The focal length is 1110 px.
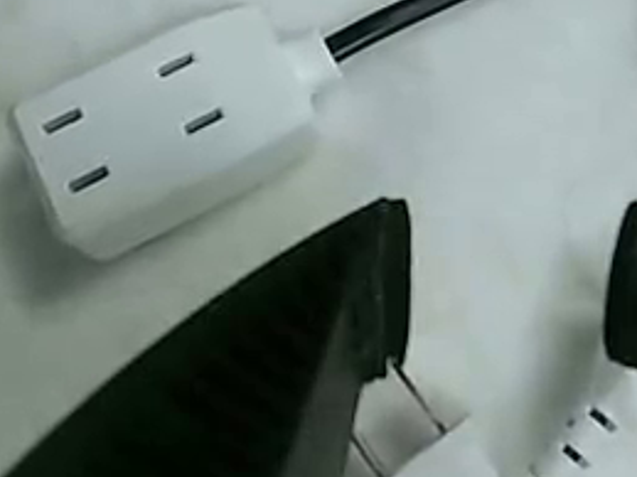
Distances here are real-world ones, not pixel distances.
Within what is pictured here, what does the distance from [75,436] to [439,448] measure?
0.317 ft

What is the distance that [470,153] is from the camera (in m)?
0.208

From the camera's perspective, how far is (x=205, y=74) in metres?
0.198

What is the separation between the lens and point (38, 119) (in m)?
0.201

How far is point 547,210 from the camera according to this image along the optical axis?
0.203 meters

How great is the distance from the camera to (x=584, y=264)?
0.657ft

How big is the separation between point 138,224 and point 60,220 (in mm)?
13

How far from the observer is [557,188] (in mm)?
204

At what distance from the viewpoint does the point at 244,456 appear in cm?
9.6

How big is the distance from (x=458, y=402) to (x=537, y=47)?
2.70 inches

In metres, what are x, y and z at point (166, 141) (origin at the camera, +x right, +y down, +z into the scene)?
(-0.026, -0.017, 0.197)

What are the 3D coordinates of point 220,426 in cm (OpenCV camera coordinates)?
(-0.8, 1.6, 10.0)

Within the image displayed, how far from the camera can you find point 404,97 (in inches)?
8.35

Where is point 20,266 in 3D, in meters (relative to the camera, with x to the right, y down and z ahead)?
(-0.054, 0.004, 0.218)

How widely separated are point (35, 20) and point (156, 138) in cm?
4.9

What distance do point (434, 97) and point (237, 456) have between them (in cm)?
12.6

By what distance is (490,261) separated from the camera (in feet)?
0.666

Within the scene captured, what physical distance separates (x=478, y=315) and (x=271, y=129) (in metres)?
0.050
